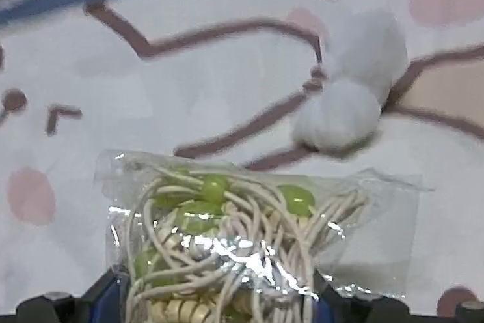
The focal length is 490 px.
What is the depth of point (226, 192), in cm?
13.9
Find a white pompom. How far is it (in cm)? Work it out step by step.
Position in the image: (337, 119)
Edges: (310, 146), (368, 88)
Span in pixels = sqrt((368 - 310)^2 + (146 - 88)^2) = 82 px
Physical span ≈ 4.3 cm
Depth = focal length * physical span / span in pixels = 490 * 4.3 / 82 = 25.7 cm
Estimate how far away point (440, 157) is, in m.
0.24
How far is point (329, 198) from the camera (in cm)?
14.0
